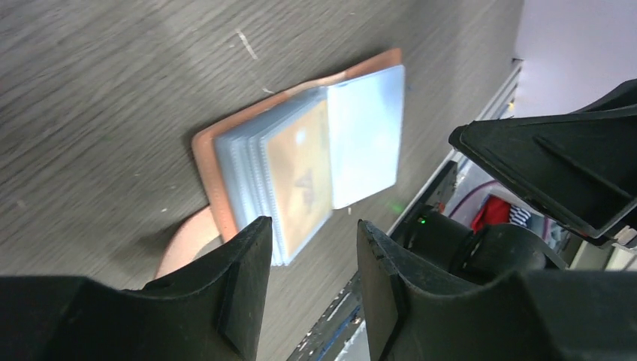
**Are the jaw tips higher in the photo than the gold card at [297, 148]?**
No

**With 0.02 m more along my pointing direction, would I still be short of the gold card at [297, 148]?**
Yes

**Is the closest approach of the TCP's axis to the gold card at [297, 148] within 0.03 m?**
Yes

